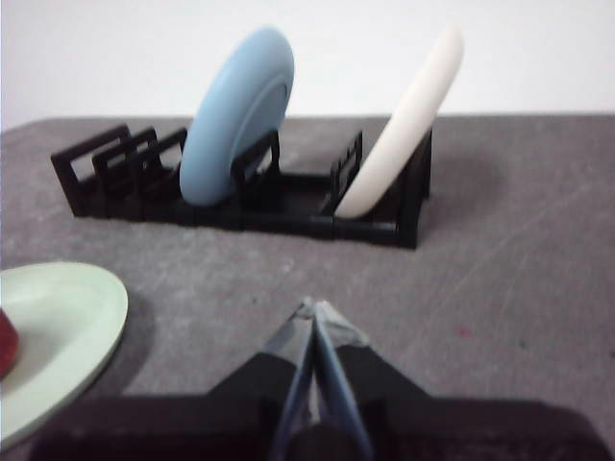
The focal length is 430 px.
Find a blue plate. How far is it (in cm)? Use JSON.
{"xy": [235, 115], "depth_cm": 36.7}
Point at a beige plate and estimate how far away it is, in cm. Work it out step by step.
Location: (404, 126)
Edge pixels: (355, 217), (460, 35)
Size in pixels = √((460 − 355)² + (217 − 35)²) = 210 px
Physical size ≈ 16.5 cm
Depth = focal length × physical size ÷ size in pixels = 430 × 16.5 ÷ 210 = 33.8 cm
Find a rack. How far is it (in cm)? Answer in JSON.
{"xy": [289, 206], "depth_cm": 48.4}
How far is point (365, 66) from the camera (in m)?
0.745
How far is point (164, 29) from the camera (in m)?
0.813
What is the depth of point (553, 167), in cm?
51.5
